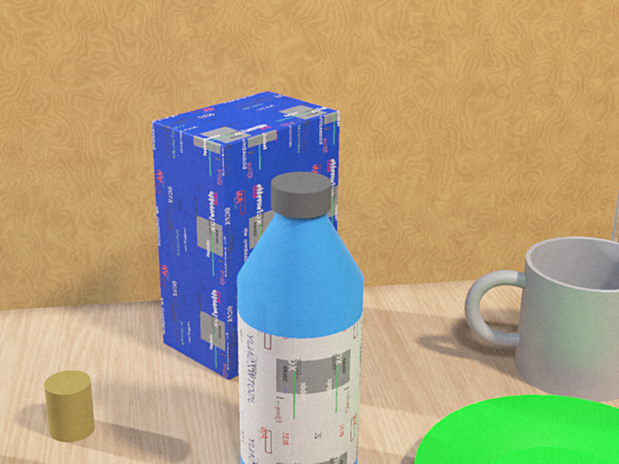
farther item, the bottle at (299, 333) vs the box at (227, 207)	box
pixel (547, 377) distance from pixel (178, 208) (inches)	10
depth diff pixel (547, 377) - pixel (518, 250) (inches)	-12
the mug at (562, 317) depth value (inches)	25
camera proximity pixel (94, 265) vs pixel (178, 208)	pixel (178, 208)
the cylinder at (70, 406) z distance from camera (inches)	23
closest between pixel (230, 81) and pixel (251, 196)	pixel (251, 196)
